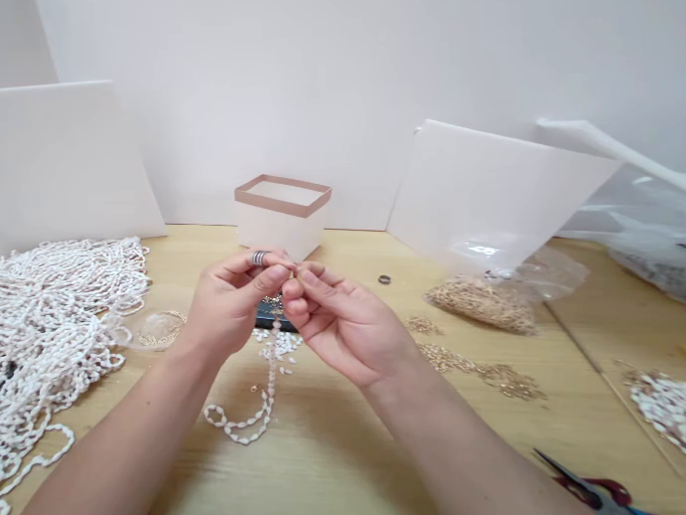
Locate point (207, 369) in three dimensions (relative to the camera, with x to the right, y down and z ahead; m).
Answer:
(-0.109, 0.123, 0.246)

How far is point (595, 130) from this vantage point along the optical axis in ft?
1.227

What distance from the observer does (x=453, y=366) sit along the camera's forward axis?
19.00 inches

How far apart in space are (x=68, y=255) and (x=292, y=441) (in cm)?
50.0

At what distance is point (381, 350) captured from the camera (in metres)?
0.244

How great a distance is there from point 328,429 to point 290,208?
1.213ft

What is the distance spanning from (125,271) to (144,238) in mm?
145

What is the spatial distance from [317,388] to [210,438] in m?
0.140

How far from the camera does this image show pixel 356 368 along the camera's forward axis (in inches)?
9.91

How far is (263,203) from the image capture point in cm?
49.1

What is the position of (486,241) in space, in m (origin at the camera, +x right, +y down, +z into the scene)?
(0.190, -0.035, 0.544)

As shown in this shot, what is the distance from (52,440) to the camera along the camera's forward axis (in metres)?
0.285

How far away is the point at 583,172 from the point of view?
0.450 m

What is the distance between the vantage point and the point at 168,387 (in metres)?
0.227

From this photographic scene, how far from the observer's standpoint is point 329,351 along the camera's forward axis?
0.261m

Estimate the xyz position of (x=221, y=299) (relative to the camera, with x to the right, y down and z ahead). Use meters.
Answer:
(-0.096, 0.046, 0.238)
